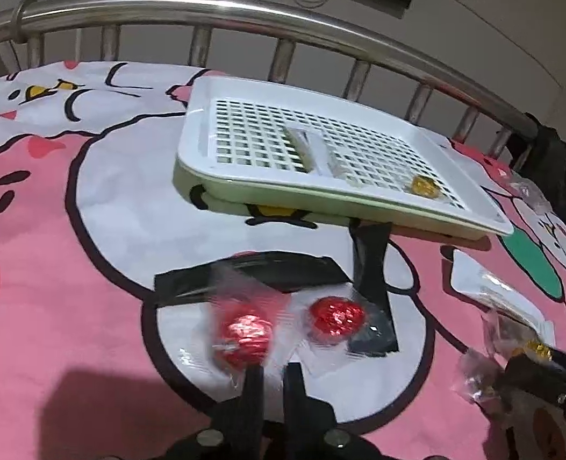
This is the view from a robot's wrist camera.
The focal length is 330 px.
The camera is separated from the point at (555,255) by 37.8 centimetres.
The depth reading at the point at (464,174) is 35.1 centimetres.
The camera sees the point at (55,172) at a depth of 19.9 centimetres.
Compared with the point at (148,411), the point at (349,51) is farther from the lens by 38.9 centimetres.
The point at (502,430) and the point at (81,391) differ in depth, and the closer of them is the point at (81,391).
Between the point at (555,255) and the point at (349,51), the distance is 45.9 centimetres.
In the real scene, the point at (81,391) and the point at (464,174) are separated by 41.0 centimetres, point to point.
